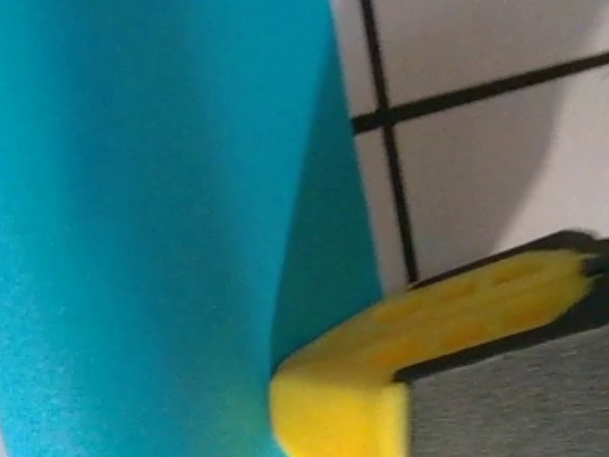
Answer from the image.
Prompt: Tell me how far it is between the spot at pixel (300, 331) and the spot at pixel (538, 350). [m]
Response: 0.056

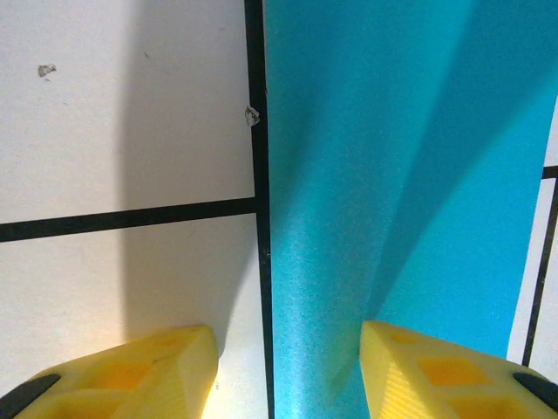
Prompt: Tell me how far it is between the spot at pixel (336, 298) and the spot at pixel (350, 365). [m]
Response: 0.024

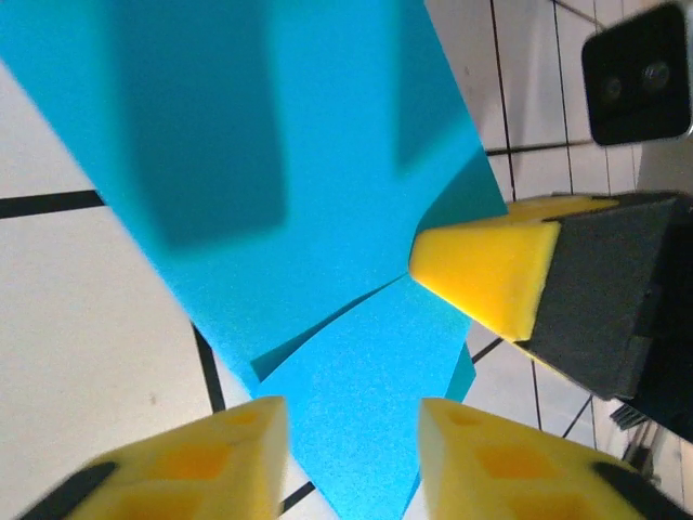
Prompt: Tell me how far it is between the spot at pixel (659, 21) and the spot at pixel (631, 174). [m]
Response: 0.381

